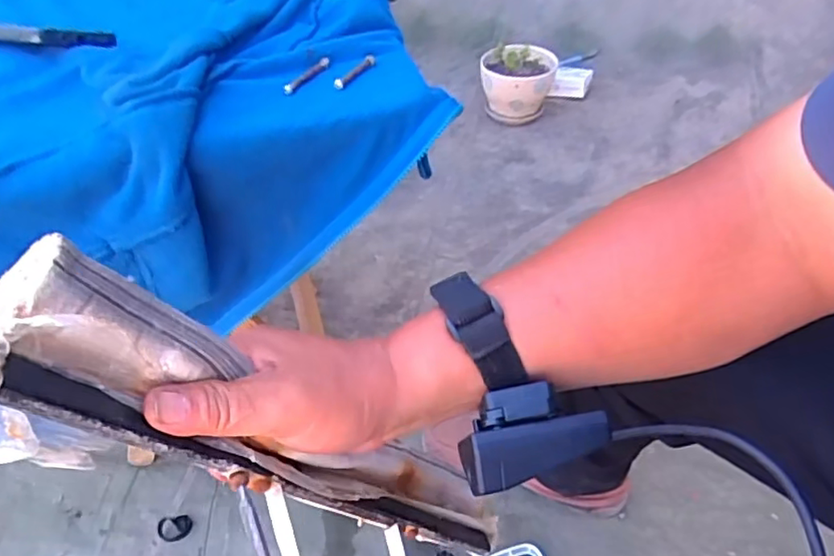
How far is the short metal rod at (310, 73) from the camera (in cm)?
46.3
